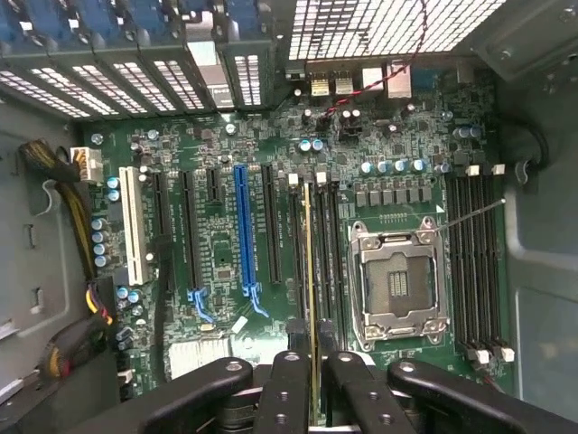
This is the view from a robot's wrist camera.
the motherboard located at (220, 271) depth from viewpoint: 27.5cm.
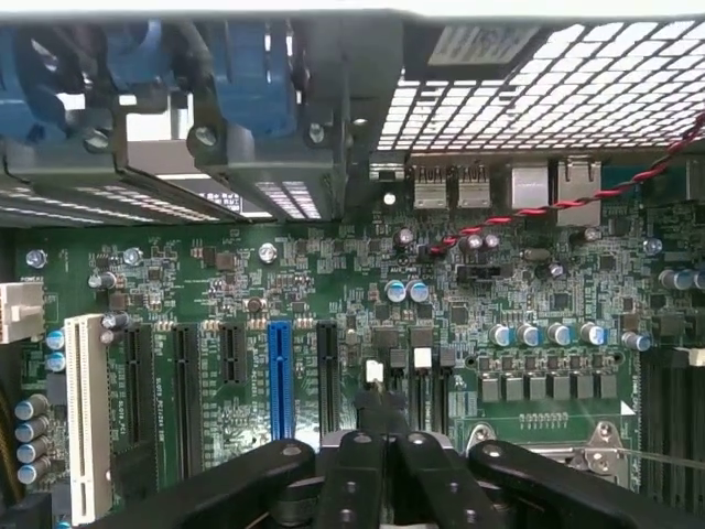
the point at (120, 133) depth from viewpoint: 8.1cm.
